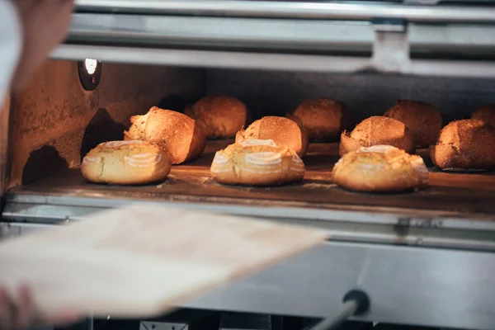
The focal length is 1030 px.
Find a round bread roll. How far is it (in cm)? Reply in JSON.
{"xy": [380, 170], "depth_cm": 176.4}
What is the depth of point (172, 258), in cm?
124.0
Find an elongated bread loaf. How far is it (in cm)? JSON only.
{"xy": [168, 134], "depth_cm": 202.7}
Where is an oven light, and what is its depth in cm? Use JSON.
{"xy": [90, 73], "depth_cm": 197.4}
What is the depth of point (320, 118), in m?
2.268
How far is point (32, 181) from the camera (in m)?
1.810
